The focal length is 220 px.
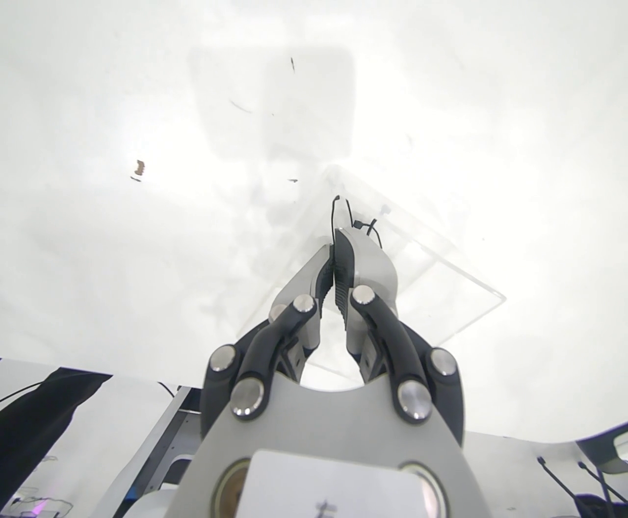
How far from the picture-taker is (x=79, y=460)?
191.0cm

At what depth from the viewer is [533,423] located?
0.254 m

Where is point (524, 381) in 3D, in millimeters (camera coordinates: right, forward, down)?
(182, 208, 132)

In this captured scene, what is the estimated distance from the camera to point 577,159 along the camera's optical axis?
0.107 m

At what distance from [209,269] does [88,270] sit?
0.254 feet

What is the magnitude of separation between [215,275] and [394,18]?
15.9cm

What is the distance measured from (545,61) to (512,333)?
0.177m

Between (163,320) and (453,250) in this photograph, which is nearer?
(453,250)

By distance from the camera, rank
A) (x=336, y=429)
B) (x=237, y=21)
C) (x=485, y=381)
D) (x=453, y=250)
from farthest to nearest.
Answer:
(x=485, y=381), (x=453, y=250), (x=237, y=21), (x=336, y=429)

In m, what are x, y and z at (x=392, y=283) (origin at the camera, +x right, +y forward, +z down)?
(0.026, 0.094, 0.018)

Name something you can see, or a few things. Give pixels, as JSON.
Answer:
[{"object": "zip tie", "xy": [359, 223]}]

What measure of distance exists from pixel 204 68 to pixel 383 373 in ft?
0.436

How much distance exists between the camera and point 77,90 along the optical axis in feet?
0.304

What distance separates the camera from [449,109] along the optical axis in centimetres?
9.7

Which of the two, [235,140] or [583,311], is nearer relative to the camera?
[235,140]

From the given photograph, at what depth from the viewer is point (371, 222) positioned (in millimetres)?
124

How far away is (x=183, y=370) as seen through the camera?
198 millimetres

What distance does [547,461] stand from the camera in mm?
2156
